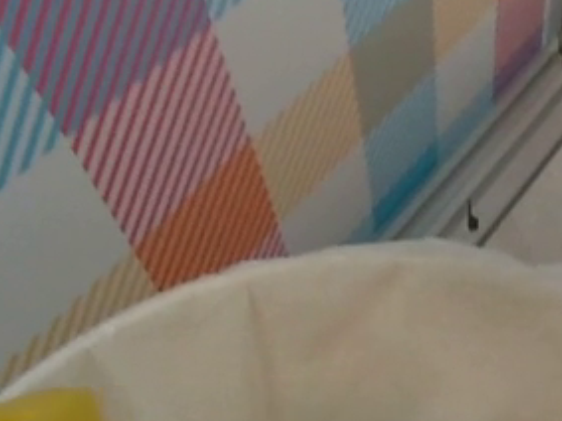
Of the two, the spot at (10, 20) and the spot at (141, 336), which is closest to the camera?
spot at (141, 336)
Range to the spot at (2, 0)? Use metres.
0.292
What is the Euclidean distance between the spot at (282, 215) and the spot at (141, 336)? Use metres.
0.281
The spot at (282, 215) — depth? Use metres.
0.512
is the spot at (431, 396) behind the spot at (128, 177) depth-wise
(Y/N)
N
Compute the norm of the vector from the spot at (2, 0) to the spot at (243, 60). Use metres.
0.139
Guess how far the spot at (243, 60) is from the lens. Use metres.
0.405
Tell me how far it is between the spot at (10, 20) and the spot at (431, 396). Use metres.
0.203
